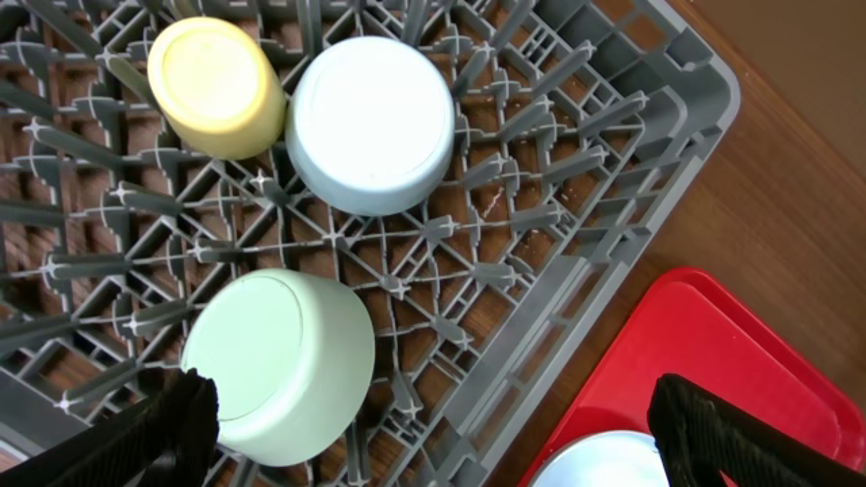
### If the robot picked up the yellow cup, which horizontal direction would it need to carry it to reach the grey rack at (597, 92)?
Right

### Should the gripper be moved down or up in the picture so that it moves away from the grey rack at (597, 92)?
Down

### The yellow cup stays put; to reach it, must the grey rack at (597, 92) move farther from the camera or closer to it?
Closer

